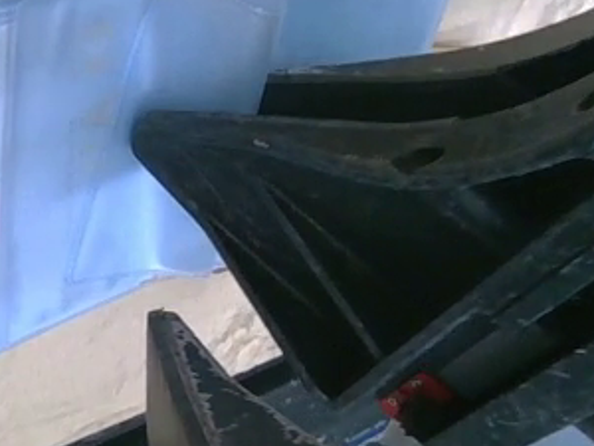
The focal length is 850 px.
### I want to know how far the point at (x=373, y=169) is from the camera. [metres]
Around 0.166 metres.

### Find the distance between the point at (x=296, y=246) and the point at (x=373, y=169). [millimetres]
That's roughly 35 millimetres.

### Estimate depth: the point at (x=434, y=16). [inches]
Close to 10.2 inches.

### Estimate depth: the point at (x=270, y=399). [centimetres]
Depth: 34.1 centimetres.

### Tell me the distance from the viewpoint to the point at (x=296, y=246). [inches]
It's about 7.6 inches away.

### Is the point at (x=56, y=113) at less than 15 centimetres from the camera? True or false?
false

